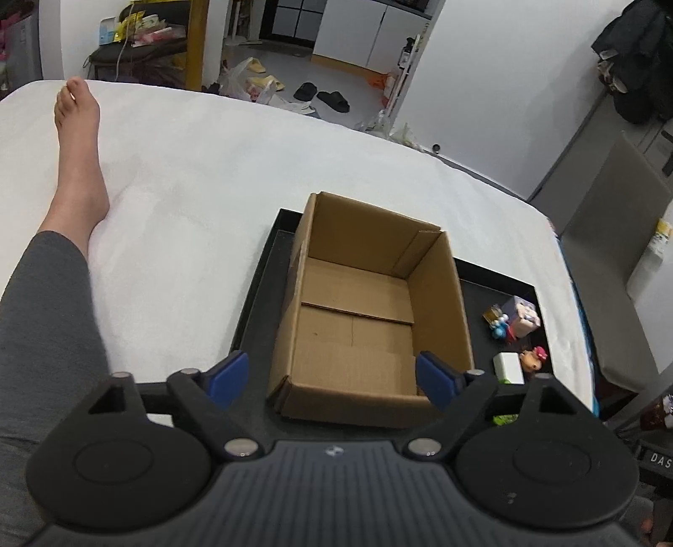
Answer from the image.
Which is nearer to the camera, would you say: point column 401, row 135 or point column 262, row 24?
point column 401, row 135
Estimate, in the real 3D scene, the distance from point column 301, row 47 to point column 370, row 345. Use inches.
124.3 in
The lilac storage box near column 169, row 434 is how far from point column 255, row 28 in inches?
I can't tell, because I don't see any lilac storage box.
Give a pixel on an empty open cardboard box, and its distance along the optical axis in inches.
column 358, row 320, 13.6 in
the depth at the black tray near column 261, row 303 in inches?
13.4 in
